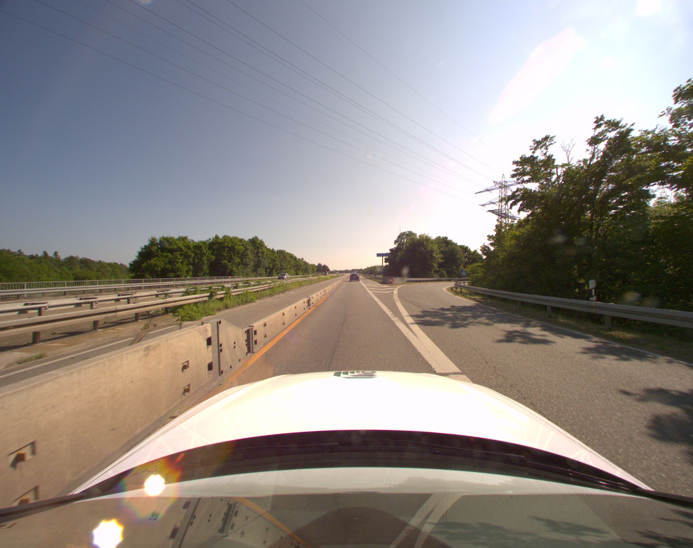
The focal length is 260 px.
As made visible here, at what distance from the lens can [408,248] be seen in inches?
2265

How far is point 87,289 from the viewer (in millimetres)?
20589

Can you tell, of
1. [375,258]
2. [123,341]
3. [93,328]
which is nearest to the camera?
[123,341]

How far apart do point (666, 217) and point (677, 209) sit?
1.91 m

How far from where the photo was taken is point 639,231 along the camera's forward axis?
914 centimetres

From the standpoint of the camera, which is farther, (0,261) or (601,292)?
(0,261)

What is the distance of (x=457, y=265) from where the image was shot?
67.2m

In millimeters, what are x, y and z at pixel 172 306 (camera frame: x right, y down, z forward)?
(-6640, 1236, 9633)

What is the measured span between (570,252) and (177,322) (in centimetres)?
1742

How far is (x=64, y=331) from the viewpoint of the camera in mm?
6873

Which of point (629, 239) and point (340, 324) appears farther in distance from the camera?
point (629, 239)

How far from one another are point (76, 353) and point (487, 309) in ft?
42.5

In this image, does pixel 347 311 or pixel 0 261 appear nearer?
pixel 347 311

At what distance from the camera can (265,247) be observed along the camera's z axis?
69006 mm

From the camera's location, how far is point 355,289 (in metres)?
24.7

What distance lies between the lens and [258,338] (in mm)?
5504

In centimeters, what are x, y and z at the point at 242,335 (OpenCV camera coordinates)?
(-200, 116, 480)

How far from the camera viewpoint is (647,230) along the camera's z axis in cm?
878

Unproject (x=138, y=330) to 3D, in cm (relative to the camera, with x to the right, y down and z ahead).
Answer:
(-610, 165, 745)

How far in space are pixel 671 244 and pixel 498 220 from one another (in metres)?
17.0

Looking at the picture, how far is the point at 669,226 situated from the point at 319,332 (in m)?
10.8

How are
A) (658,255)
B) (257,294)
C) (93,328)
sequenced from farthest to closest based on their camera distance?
(257,294) → (658,255) → (93,328)

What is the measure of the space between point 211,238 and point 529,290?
2230 inches
